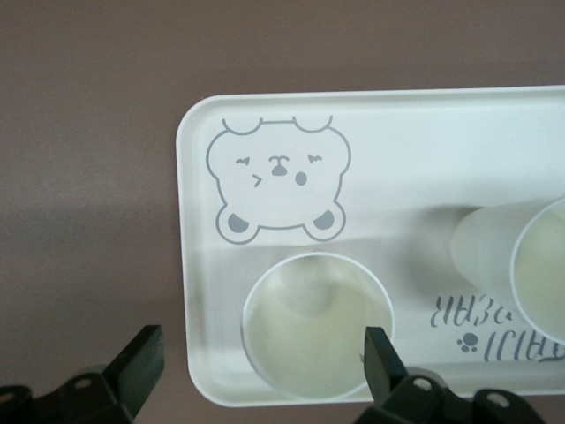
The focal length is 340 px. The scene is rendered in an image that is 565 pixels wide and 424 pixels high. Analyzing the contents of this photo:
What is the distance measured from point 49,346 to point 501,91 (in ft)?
1.24

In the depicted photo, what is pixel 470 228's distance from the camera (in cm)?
22.3

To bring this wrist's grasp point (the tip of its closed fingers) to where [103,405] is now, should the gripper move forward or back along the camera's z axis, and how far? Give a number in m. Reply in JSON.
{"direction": "back", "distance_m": 0.073}

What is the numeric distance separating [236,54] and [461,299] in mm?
245

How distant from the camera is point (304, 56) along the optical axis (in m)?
0.24

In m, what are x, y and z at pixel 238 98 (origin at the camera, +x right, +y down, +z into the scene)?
(-0.032, -0.080, 0.234)

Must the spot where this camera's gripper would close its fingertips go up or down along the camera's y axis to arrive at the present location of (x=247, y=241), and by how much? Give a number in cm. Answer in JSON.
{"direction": "up", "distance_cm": 4.4}

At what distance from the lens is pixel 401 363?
0.12 metres

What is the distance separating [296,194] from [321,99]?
70mm

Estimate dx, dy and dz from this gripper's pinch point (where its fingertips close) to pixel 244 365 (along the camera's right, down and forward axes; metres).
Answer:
(-0.020, 0.049, 0.090)

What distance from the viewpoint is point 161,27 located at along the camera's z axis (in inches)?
9.55

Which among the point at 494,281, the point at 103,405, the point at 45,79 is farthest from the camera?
the point at 45,79

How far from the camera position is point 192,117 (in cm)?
23.5

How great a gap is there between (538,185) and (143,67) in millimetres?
300

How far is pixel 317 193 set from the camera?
0.25m

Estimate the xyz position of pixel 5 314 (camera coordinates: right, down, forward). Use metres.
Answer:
(-0.209, 0.073, 0.254)

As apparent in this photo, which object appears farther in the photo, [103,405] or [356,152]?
[356,152]

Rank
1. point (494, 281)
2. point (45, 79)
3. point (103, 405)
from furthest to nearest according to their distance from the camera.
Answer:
point (45, 79), point (494, 281), point (103, 405)

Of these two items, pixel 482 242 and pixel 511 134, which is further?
pixel 511 134

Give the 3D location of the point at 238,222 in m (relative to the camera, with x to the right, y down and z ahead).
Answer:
(-0.034, 0.005, 0.249)

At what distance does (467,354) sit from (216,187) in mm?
226

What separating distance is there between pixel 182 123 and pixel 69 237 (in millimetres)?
121

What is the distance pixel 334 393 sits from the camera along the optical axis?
173 mm

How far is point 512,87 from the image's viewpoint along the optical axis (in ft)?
0.78

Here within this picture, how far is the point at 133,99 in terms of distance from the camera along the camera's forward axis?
0.24 metres

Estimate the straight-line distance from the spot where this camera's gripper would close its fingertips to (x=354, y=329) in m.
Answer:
0.08

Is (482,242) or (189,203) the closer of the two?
(482,242)
